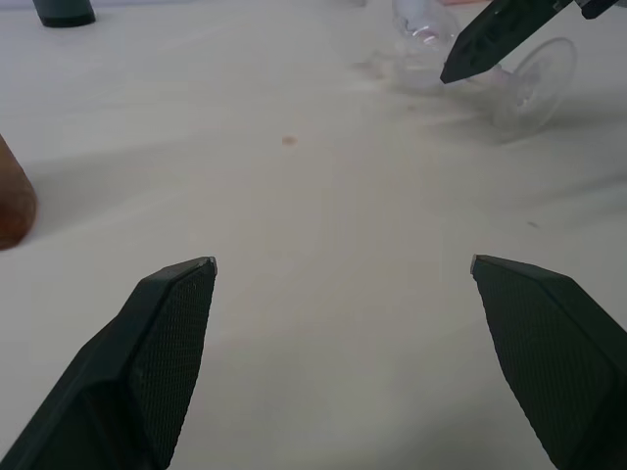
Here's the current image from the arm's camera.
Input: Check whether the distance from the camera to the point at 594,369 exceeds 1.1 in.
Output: Yes
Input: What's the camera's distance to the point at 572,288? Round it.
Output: 3 in
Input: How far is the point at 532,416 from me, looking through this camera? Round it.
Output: 3 in
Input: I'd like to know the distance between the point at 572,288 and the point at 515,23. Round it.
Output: 9 in
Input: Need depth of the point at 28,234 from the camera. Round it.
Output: 8 in
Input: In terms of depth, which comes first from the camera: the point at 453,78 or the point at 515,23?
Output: The point at 515,23
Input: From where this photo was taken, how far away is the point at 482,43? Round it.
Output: 10 in
